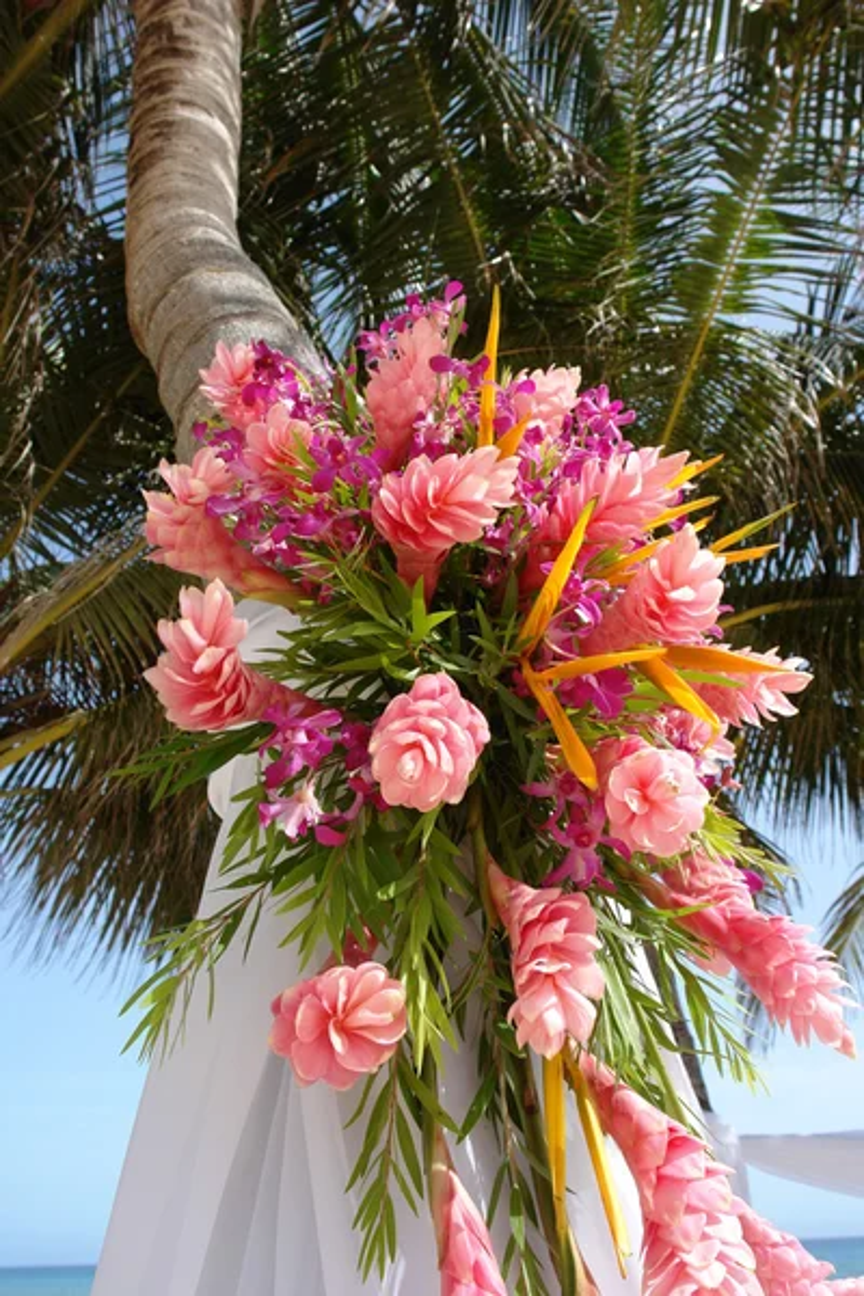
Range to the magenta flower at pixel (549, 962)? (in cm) 155.0 centimeters
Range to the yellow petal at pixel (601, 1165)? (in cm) 162.4 centimeters
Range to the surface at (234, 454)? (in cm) 187.1 centimeters
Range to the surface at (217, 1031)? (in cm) 186.4 centimeters
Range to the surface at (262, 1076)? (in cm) 180.9 centimeters
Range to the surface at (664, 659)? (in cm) 169.8 centimeters
